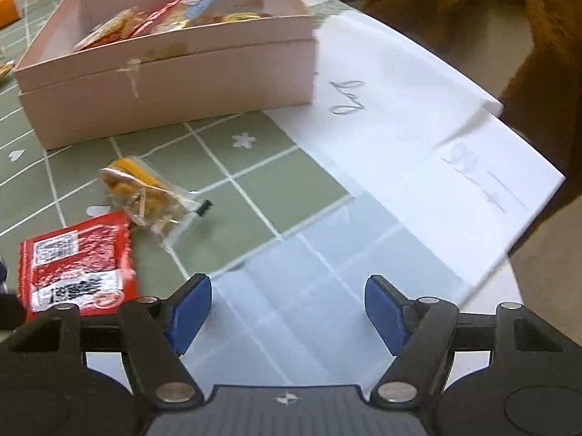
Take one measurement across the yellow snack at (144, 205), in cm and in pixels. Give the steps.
Real size ~ 2.9 cm
Opposite edges: (134, 223), (162, 177)
Size in pixels = sqrt((162 - 134)**2 + (223 - 177)**2) = 54 px
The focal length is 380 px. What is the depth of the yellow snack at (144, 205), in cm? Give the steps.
Distance from the camera = focal length * real size / size in pixels = 380 * 2.9 / 54 = 20.4 cm
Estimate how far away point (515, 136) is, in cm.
24.4
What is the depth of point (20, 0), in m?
0.46
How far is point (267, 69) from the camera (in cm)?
23.2
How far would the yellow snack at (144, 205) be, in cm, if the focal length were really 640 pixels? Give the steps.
Distance from the camera = focal length * real size / size in pixels = 640 * 2.9 / 54 = 34.4 cm
